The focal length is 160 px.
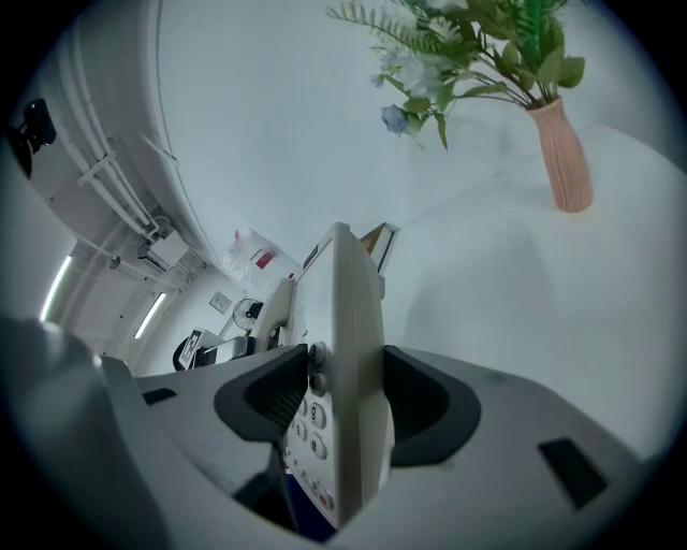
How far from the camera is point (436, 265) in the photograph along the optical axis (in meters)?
0.264

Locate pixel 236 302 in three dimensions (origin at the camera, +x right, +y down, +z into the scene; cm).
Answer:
(-316.3, 97.1, 426.3)

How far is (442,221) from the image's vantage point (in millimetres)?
319

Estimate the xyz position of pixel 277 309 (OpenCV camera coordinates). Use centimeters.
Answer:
(-6.9, 4.2, 16.1)

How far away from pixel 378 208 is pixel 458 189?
226 mm

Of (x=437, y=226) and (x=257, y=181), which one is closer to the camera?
(x=437, y=226)

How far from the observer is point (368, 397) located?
0.283ft

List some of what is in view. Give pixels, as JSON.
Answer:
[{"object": "pinkish vase", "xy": [566, 161]}]

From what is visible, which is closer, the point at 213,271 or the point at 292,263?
the point at 292,263

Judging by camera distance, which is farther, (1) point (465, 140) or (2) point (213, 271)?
(2) point (213, 271)

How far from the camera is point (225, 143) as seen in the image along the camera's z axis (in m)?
0.477

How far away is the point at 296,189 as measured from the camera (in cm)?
54.6

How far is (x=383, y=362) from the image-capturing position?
0.101m

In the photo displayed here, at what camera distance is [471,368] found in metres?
0.061

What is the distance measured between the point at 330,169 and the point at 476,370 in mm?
512

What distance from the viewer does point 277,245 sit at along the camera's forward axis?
38.82 inches

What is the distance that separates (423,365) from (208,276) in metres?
5.768

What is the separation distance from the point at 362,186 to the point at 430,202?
0.192 m
